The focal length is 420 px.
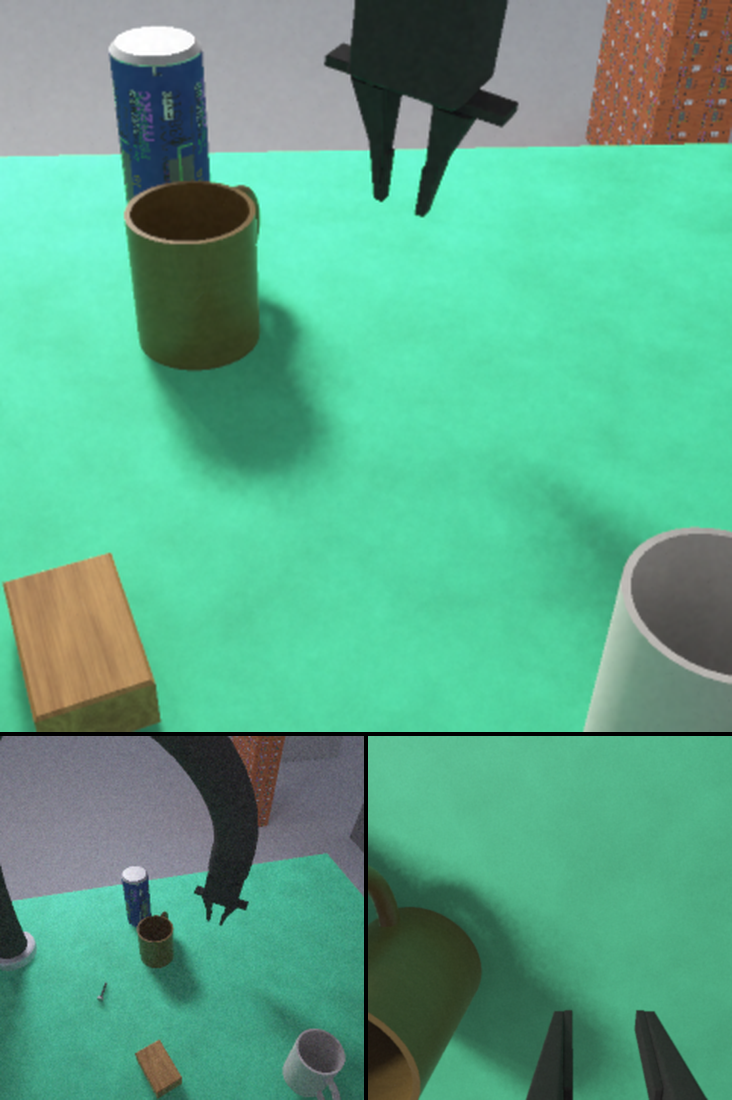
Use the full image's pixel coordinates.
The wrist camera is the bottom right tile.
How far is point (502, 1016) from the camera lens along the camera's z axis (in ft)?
0.806

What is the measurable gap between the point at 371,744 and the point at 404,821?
0.117 ft

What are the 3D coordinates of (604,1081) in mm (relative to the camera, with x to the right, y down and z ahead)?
(33, 101, 255)

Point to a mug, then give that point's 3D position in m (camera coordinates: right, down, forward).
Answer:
(376, 981), at (-0.067, 0.025, 0.165)

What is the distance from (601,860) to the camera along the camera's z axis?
7.78 inches

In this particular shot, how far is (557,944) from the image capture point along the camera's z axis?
220 millimetres

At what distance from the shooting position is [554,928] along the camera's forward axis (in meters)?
0.217

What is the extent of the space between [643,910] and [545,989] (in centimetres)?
7.1

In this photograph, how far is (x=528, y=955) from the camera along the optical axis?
0.226 metres

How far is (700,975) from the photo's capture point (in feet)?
0.707

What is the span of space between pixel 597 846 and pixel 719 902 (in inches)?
2.54

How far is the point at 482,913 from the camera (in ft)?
0.719

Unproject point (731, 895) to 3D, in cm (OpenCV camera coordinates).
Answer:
(8.7, -1.1, 19.5)

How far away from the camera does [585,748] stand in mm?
179
